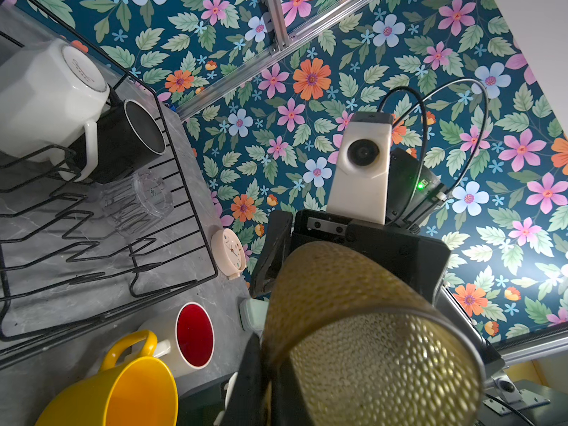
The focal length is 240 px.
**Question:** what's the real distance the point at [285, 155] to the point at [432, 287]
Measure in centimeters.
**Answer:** My estimate is 65.7 cm.

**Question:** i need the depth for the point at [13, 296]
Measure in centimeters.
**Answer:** The point at [13, 296] sits about 20.3 cm away.

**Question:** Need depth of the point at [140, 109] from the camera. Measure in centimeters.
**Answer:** It's roughly 33.8 cm from the lens.

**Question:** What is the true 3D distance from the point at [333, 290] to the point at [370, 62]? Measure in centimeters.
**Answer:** Just about 83.3 cm.

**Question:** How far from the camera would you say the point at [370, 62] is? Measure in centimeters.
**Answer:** The camera is 73.7 cm from the point at [370, 62].

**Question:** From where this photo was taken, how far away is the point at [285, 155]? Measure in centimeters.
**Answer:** Roughly 78.4 cm.

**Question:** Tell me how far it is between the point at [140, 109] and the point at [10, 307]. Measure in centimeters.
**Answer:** That's roughly 26.6 cm.

